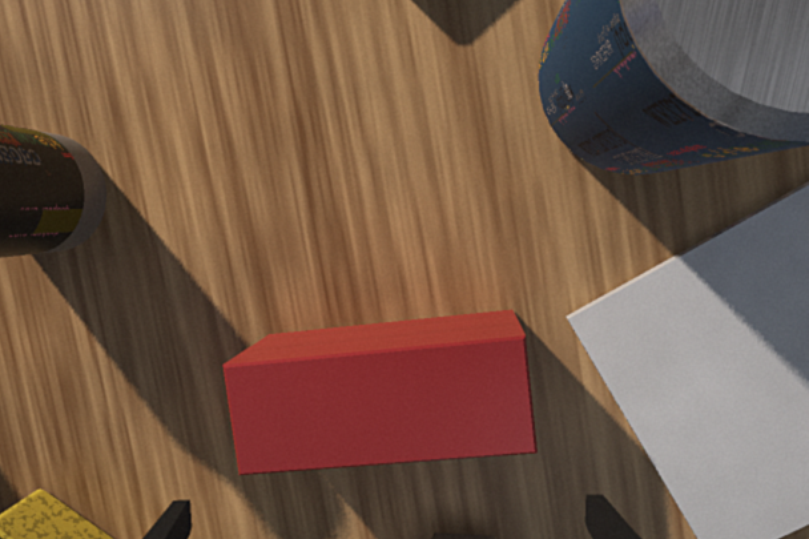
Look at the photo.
Query: Lateral shift needed to align the end effector with the tile at x=719, y=374? Answer in a sentence.
Result: The lateral offset of the tile at x=719, y=374 from the gripper fingertips is 0.114 metres to the right.
Query: Which direction along each gripper axis, and how far, to get the fingertips on the can at x=679, y=63? Answer in a sentence.
Result: Measured from the fingertips in the gripper frame, the can at x=679, y=63 lies 0.048 metres to the right, 0.084 metres up and 0.007 metres back.
Query: How far ahead of the fingertips, along the approach axis, is the tile at x=719, y=374? Answer in a sentence.
Result: The forward offset of the tile at x=719, y=374 from the gripper's fingertips along the gripper's pointing direction is 0.097 metres.
Query: Which is in closer range of the fingertips, the block at x=382, y=394 or the point at x=196, y=533? Answer in a sentence.
Result: In the comparison of the block at x=382, y=394 and the point at x=196, y=533, the gripper's nearest is the block at x=382, y=394.
